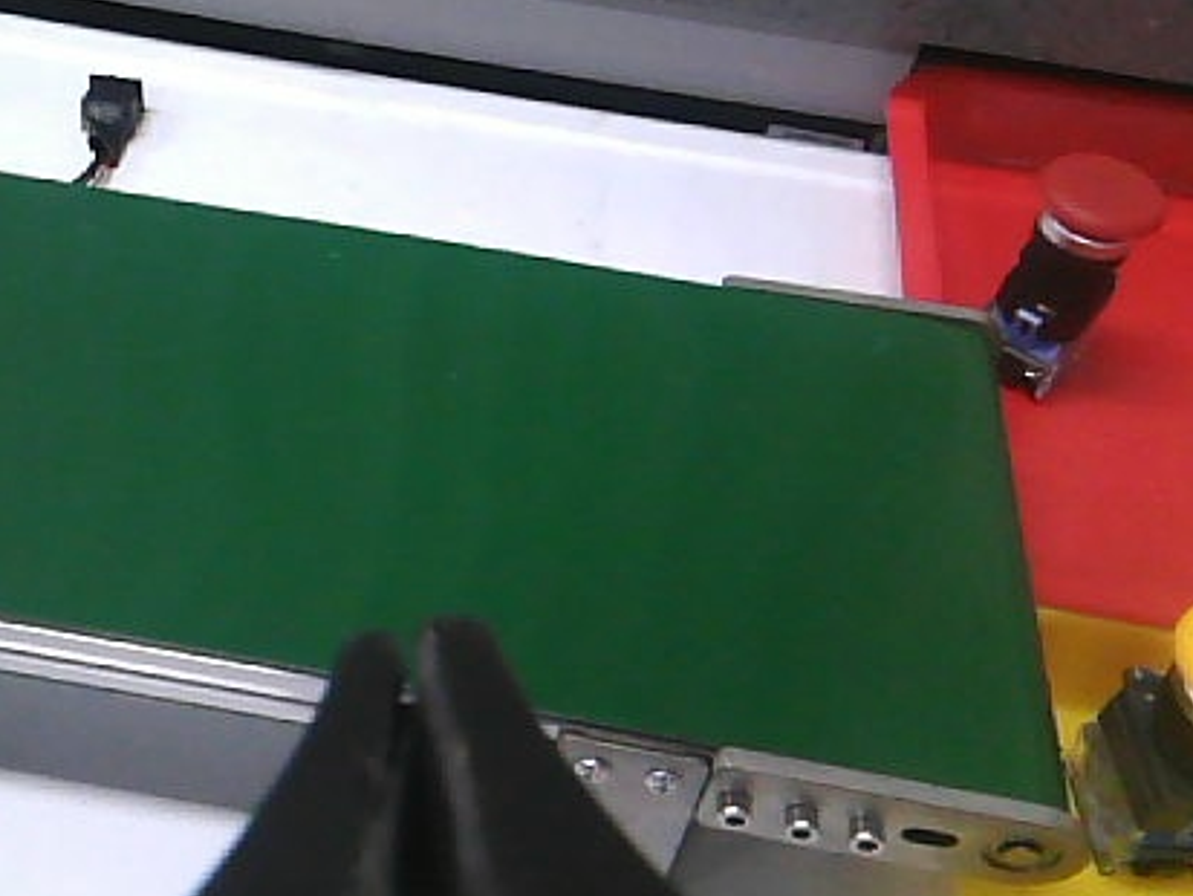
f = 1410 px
[request] Before I do anything, I need to know how wide the red button is.
[reply] 35mm
[request] From the camera's point of view, is the small black connector or the red button farther away?
[reply] the small black connector
[request] Please tell me the depth of the red tray as seen from the camera.
[reply] 466mm
[request] how far away is the small black connector @ x=111, y=105 from the red button @ x=1099, y=197
[reply] 347mm
